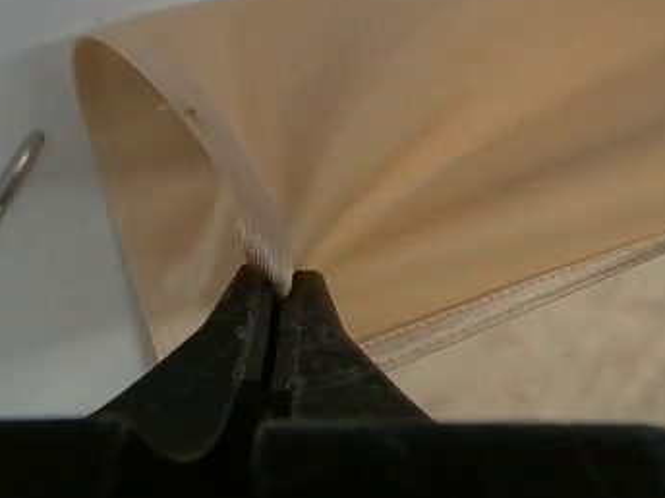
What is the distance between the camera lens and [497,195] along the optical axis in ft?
0.870

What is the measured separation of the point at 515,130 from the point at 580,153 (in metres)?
0.035

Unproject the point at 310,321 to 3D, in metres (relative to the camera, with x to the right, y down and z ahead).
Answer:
(-0.003, 0.010, 0.110)

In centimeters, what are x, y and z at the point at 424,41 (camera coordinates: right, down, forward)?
(2.9, -6.6, 23.9)

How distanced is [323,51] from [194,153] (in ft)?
0.160

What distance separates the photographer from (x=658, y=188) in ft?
0.982

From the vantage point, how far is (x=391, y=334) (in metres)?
0.263

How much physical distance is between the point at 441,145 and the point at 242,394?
175 mm

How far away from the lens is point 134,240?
223 millimetres

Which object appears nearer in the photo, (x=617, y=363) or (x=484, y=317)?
(x=484, y=317)

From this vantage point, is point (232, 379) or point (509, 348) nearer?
point (232, 379)

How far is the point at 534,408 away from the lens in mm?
307

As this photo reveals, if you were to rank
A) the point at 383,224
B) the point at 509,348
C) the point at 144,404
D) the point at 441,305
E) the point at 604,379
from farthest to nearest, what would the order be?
the point at 604,379, the point at 509,348, the point at 441,305, the point at 383,224, the point at 144,404

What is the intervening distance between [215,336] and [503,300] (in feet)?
0.644

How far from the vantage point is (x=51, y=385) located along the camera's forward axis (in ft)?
0.751

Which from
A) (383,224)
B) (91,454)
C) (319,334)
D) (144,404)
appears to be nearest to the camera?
(91,454)

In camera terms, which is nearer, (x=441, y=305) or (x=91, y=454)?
(x=91, y=454)

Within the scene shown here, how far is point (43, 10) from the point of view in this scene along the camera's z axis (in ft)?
0.689

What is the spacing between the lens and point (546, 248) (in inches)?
11.16

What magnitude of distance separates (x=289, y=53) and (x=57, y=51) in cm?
6.7

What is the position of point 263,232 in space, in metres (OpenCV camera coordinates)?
(-0.013, -0.003, 0.139)

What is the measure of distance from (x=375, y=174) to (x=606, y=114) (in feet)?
0.323

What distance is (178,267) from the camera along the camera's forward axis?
0.726 ft
